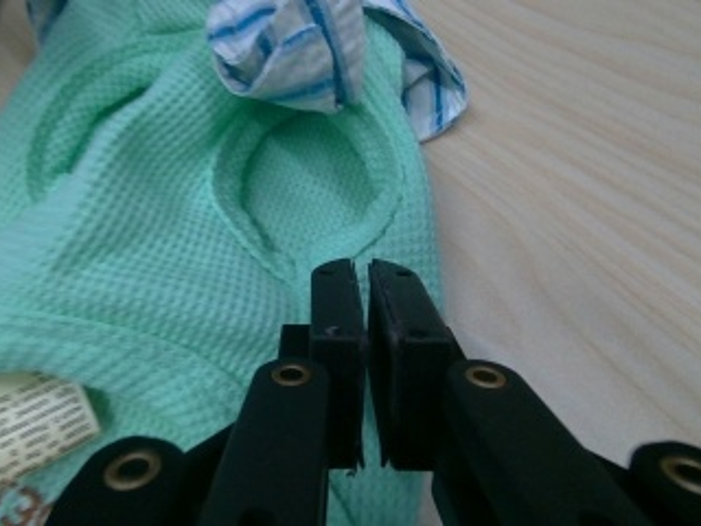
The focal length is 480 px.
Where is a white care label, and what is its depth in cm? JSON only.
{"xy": [20, 419], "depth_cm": 8.7}
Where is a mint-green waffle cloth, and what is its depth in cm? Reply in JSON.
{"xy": [154, 198], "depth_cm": 10.3}
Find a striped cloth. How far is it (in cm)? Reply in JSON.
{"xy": [285, 42], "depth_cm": 10.0}
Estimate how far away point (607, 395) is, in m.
0.117
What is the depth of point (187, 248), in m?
0.101
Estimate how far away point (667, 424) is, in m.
0.113
